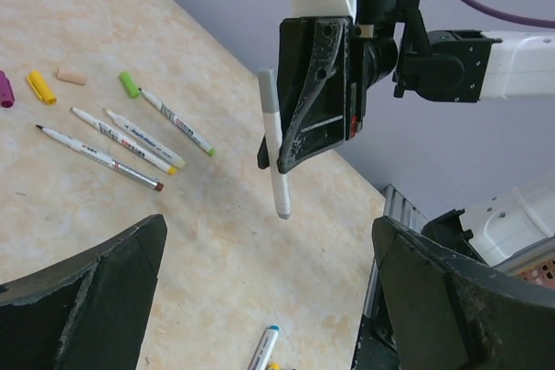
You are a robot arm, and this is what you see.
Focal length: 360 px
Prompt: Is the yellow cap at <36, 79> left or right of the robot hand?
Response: left

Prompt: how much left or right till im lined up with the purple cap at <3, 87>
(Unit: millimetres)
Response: 261 left

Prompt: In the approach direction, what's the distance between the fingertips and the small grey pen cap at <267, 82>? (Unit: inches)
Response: 5

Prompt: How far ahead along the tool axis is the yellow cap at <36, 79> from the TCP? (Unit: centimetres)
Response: 24

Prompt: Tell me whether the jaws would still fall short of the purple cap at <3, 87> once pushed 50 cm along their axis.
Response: No.

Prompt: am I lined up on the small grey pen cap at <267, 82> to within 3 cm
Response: Yes.

